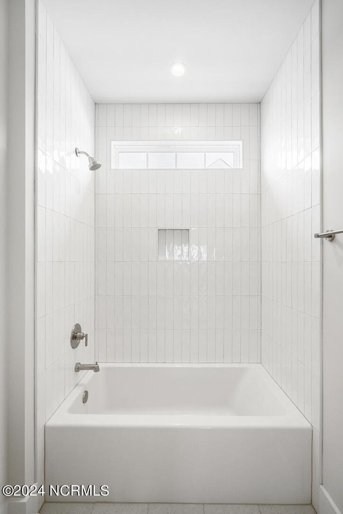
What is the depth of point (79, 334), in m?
2.164
